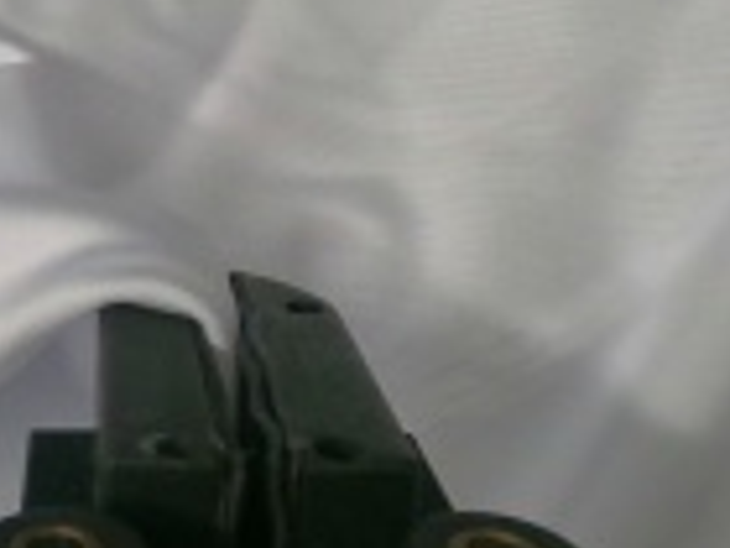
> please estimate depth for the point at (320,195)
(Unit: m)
about 0.174 m
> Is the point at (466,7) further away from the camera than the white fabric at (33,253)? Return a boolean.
true
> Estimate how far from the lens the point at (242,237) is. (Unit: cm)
about 17.2 cm
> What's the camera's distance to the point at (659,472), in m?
about 0.152 m
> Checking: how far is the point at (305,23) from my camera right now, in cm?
about 18.7 cm
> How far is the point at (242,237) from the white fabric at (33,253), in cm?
about 4.3 cm
